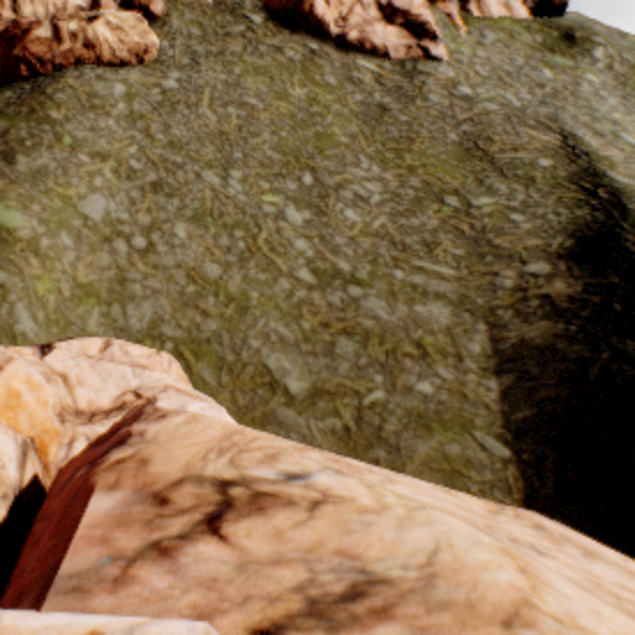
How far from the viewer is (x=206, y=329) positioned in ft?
85.6

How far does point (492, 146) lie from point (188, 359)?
23.9 metres

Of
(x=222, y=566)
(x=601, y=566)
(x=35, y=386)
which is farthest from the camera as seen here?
(x=35, y=386)

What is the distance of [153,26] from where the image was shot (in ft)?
132

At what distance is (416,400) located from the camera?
25724 millimetres

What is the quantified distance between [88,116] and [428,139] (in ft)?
61.9

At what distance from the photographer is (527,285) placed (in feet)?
102

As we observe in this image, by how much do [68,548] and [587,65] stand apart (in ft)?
191

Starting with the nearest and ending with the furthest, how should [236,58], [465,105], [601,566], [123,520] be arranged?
[123,520], [601,566], [236,58], [465,105]

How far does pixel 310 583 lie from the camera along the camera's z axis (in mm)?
7186

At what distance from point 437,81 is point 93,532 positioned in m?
43.6

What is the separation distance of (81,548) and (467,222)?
29.6 meters

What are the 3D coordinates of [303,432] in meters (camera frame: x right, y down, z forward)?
(-0.55, 3.41, 23.75)

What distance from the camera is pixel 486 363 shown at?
27.7m

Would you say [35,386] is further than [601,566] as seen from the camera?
Yes

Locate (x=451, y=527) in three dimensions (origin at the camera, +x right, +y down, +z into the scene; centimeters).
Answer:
(125, 198, 790)

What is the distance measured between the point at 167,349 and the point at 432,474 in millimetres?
9111

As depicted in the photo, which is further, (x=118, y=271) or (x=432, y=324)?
(x=432, y=324)

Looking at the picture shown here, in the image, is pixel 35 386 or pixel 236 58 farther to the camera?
pixel 236 58

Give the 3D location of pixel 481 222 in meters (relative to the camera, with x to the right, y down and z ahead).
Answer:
(7.40, -4.56, 35.28)

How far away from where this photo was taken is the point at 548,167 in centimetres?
3946

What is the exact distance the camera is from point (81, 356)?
17.3 meters

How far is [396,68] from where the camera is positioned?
4695 cm
